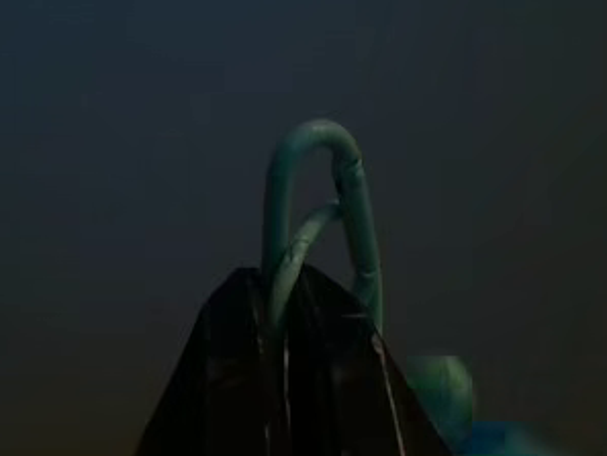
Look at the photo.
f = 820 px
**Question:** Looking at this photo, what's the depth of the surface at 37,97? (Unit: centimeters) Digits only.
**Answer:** 40.5

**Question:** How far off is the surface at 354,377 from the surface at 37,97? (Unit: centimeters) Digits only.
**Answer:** 36.1

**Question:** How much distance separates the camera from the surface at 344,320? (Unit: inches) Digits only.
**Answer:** 3.5

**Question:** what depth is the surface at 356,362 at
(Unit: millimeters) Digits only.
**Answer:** 84

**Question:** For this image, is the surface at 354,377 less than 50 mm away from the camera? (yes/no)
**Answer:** No

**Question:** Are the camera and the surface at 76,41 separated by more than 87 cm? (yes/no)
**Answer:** No

